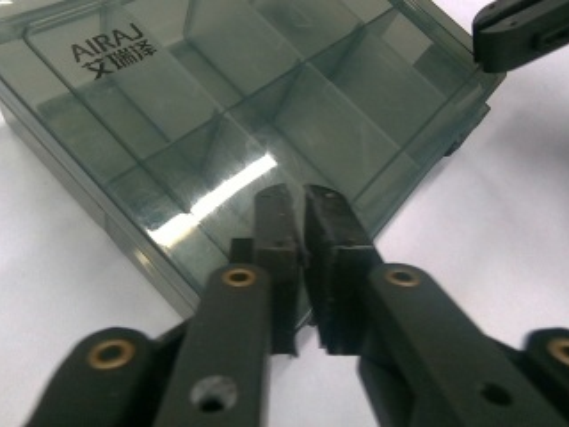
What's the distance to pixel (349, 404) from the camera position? 0.148 m
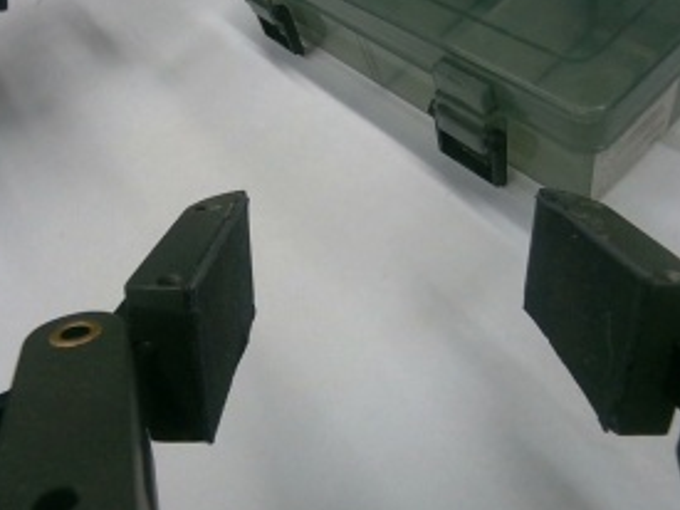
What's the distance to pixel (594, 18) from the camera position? 0.183 m
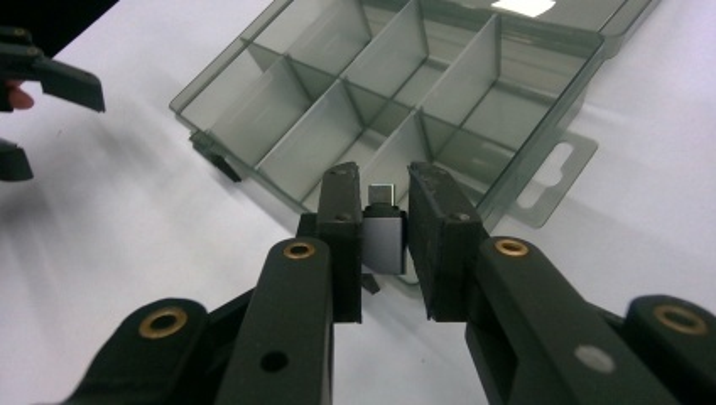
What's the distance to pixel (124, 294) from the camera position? 0.221 m
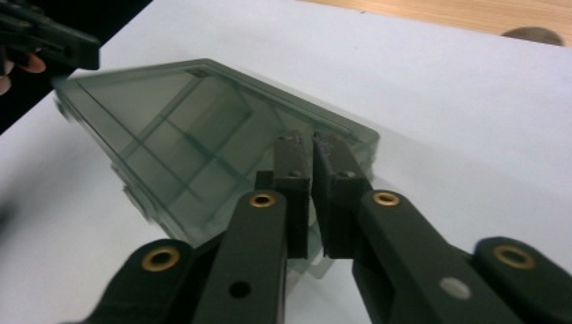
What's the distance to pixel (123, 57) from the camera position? 0.456 m
